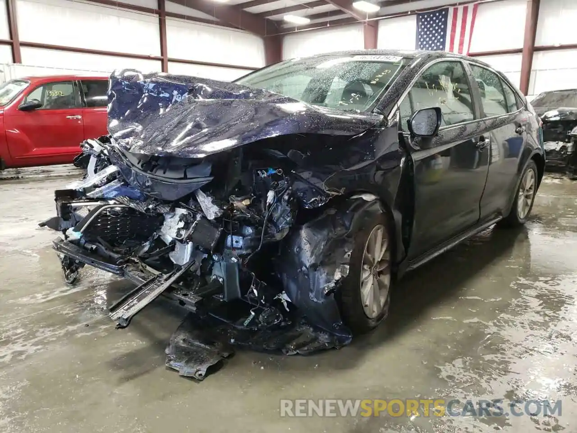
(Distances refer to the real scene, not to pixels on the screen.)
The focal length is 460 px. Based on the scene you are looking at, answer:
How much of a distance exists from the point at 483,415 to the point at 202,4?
16.8 metres

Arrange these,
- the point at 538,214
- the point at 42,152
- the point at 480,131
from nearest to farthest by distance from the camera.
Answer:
the point at 480,131, the point at 538,214, the point at 42,152

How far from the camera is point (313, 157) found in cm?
212

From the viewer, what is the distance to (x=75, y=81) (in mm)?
7895

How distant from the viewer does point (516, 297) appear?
3031 millimetres

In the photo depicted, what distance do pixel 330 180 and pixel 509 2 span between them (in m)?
14.0

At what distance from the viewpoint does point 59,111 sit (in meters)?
7.62

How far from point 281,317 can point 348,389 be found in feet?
1.63

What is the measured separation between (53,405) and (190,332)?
0.70 metres

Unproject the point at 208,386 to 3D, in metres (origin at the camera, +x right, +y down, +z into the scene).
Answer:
(-0.35, 0.75, 2.02)

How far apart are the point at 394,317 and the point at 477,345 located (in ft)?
1.60

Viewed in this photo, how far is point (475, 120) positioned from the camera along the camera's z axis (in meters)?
3.18

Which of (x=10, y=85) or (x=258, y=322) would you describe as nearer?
(x=258, y=322)

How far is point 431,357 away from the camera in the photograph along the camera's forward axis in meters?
2.30

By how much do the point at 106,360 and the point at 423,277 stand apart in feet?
7.25

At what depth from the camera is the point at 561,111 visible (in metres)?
7.82

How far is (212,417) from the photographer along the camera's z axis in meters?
1.82

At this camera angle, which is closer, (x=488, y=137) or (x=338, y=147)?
(x=338, y=147)

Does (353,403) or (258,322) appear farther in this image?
(258,322)

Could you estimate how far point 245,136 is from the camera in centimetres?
192

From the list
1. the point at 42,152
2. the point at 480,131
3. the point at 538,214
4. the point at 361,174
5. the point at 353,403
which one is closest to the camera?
the point at 353,403

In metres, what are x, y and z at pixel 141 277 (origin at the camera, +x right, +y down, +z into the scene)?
(-0.76, 0.31, 2.35)

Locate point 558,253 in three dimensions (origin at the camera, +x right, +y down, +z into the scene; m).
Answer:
(2.32, 0.31, 3.92)
